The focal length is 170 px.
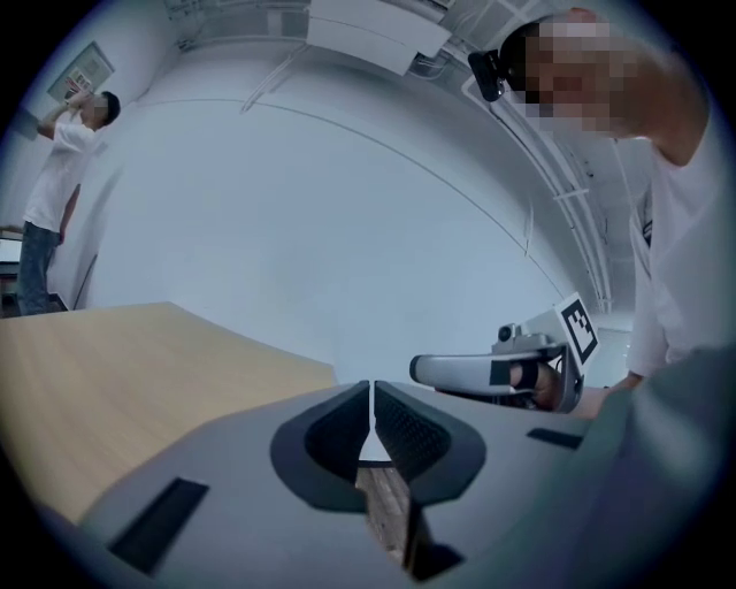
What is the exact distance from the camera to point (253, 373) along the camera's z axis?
0.504m

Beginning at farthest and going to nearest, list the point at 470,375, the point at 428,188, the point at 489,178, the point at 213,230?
1. the point at 489,178
2. the point at 428,188
3. the point at 213,230
4. the point at 470,375

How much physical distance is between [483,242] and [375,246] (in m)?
0.844

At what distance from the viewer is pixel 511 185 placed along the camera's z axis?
122.9cm

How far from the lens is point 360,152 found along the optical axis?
34.00 inches

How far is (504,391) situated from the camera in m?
0.102

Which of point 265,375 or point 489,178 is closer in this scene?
point 265,375

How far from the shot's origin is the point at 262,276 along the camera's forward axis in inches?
30.51

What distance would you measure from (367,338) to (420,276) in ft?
1.528

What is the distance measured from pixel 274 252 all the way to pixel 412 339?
88.9 centimetres

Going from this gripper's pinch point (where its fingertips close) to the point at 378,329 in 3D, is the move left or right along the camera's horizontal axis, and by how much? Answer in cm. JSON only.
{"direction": "right", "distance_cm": 4.8}

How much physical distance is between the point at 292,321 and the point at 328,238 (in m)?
0.454

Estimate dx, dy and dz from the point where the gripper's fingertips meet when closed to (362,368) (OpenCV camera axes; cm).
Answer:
(-4.0, 35.8, 81.0)

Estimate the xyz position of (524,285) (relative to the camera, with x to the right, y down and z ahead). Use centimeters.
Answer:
(144.0, -8.1, 128.4)

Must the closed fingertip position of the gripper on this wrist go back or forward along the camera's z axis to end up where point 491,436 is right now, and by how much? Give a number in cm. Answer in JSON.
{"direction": "back", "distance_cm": 6.4}

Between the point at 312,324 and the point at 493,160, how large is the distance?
6.728 feet

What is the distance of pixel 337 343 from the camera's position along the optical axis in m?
0.880

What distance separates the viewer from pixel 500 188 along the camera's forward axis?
1.181 metres

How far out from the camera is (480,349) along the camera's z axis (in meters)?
1.147

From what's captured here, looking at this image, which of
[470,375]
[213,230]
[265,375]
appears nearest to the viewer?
[470,375]

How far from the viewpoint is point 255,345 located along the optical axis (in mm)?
716

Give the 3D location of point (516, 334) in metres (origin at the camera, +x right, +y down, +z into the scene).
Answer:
(0.164, 0.044, 0.156)

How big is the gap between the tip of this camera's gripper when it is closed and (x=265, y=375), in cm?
60.2

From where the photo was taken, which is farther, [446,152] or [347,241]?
[446,152]

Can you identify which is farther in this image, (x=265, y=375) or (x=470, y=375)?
(x=265, y=375)

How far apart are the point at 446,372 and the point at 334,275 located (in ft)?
2.607

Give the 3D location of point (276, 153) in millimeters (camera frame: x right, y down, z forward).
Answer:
(-513, -789, 744)
